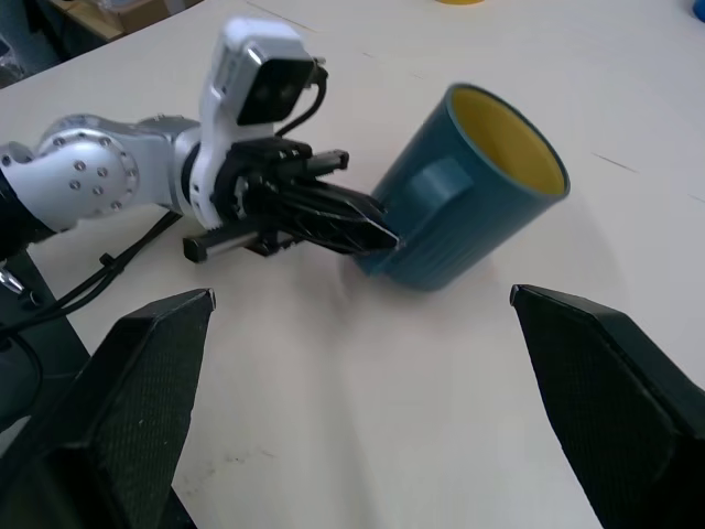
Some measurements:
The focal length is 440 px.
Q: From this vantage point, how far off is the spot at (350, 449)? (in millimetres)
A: Close to 235 millimetres.
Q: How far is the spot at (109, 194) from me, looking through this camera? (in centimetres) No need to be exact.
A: Its depth is about 25 centimetres.
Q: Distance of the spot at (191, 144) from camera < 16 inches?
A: yes
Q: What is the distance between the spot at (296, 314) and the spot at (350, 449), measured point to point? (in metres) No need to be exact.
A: approx 0.09 metres
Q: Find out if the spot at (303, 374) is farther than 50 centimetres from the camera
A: no
